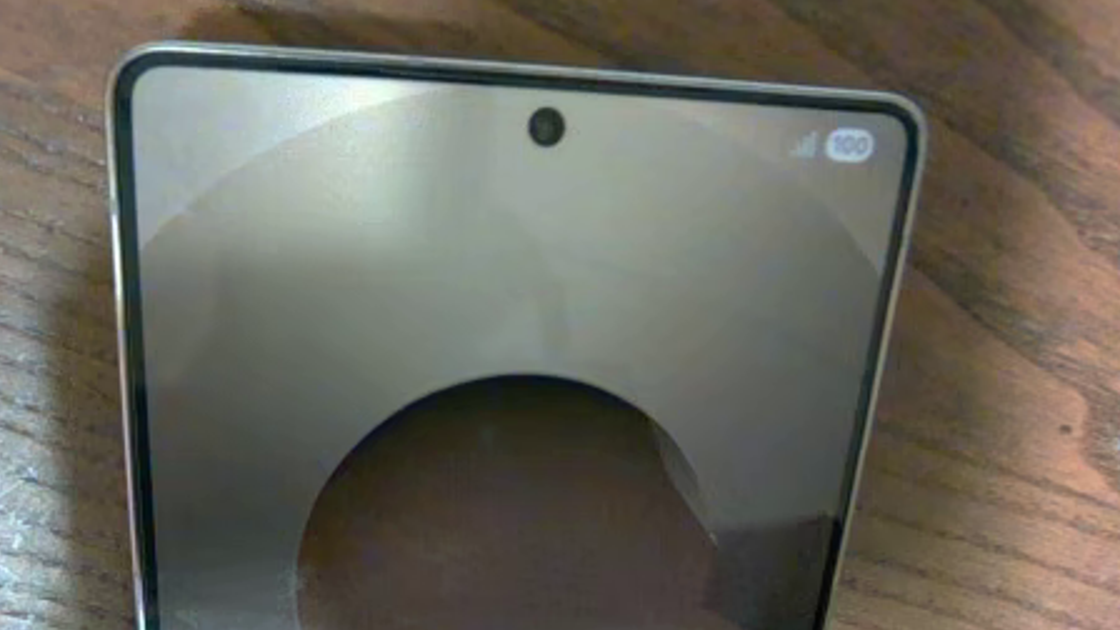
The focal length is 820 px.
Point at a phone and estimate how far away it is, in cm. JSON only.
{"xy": [506, 283], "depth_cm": 8.7}
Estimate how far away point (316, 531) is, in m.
0.093
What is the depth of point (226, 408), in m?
0.087
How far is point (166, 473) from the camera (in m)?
0.088
